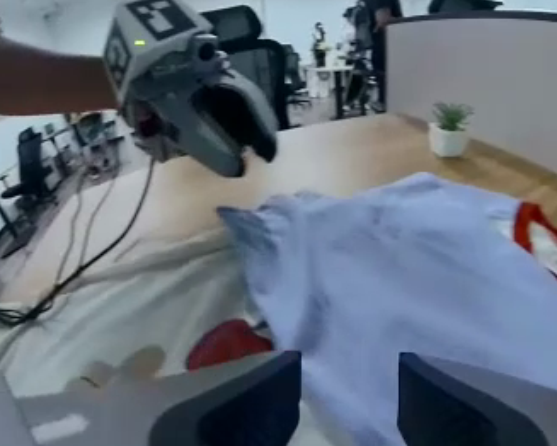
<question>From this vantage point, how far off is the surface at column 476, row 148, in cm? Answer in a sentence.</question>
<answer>The camera sees the surface at column 476, row 148 at a depth of 35.6 cm.</answer>
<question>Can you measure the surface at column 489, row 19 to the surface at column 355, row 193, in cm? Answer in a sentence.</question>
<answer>The real-world distance between the surface at column 489, row 19 and the surface at column 355, row 193 is approximately 40.4 cm.</answer>
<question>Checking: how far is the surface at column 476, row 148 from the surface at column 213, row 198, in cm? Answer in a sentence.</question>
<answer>Taking depth into account, the surface at column 476, row 148 and the surface at column 213, row 198 are 43.8 cm apart.</answer>
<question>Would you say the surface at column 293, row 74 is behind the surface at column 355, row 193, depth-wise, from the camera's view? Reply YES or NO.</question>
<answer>YES</answer>
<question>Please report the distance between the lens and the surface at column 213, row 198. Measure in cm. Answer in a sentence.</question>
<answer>Along the camera's viewing axis, the surface at column 213, row 198 is 35.8 cm out.</answer>
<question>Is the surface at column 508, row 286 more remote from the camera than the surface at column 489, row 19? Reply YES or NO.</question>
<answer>NO</answer>
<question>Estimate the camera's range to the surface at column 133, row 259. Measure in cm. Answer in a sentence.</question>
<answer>From the lens, the surface at column 133, row 259 is about 26.0 cm away.</answer>
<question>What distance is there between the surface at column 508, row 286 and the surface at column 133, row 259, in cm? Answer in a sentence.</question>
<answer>The actual distance between the surface at column 508, row 286 and the surface at column 133, row 259 is close to 33.7 cm.</answer>
